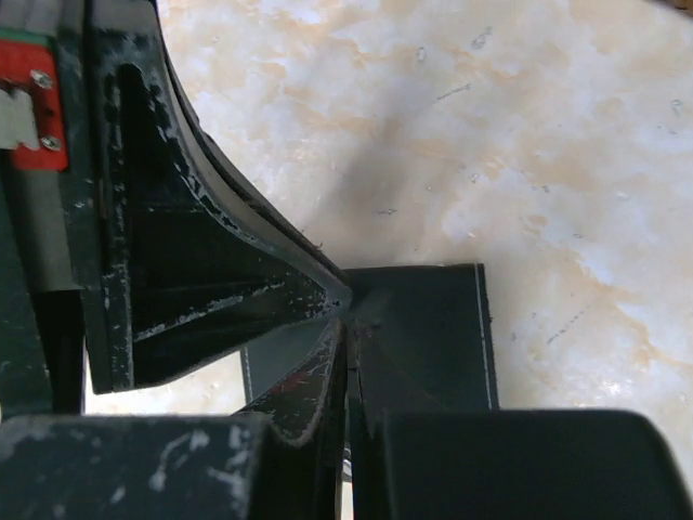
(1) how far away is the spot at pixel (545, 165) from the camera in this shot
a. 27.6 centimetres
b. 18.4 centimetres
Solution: b.
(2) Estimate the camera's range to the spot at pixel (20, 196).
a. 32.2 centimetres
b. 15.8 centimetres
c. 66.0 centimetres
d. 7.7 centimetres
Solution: d.
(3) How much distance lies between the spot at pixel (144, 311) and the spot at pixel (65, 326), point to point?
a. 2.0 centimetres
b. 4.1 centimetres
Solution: a.
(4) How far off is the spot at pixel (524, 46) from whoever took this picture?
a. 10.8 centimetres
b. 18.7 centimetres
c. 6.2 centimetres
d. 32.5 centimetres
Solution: b.
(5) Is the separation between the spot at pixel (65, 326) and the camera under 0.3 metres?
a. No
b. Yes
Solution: b.
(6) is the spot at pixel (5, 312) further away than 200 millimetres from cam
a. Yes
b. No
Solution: b.
